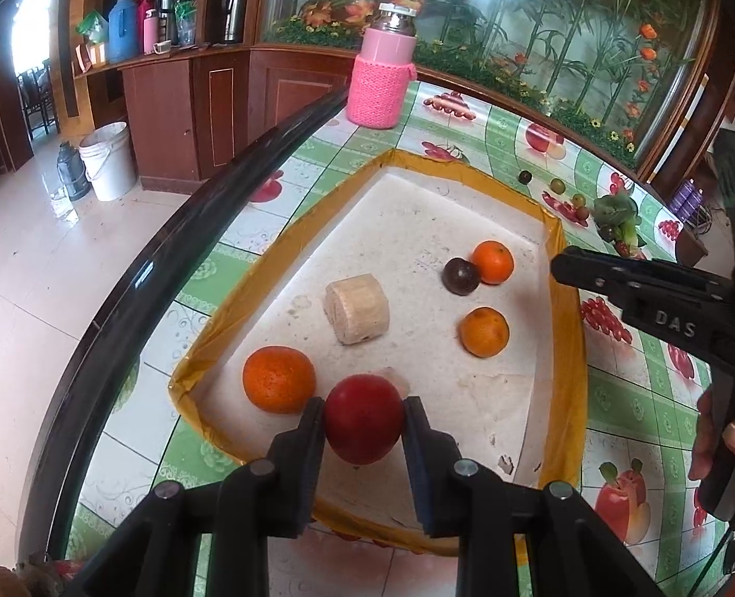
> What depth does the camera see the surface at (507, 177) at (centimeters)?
Maybe 40.6 centimeters.
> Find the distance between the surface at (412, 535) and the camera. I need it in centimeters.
Somewhere near 10.3 centimeters.
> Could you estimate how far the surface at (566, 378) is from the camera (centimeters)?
16.2 centimeters or so.
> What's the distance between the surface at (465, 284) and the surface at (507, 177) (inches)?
11.0 inches or so.
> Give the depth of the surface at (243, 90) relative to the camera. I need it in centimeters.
Its depth is about 107.9 centimeters.
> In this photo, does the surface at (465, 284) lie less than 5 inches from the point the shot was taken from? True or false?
false
